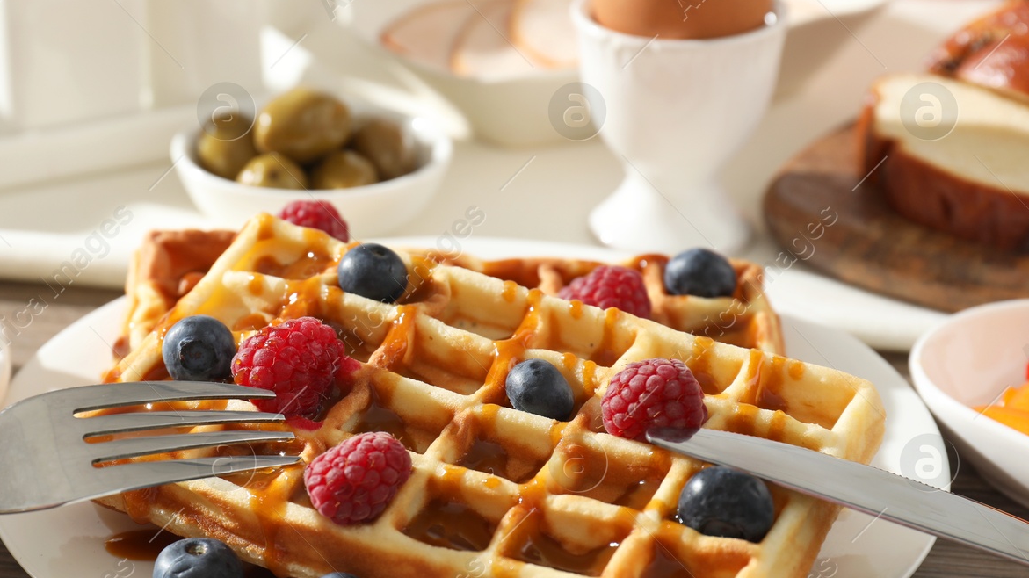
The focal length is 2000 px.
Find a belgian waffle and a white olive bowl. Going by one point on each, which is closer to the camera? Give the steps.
Belgian waffle: at (518, 468), depth ≈ 53.6 cm
White olive bowl: at (350, 201), depth ≈ 67.7 cm
Compare the depths: 53.6 < 67.7
Answer: belgian waffle
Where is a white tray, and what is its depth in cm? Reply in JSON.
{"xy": [18, 155], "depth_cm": 73.0}
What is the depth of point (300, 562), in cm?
51.3
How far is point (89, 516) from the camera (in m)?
0.535
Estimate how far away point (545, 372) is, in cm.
54.1
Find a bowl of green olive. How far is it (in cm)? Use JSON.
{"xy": [315, 159], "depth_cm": 70.4}
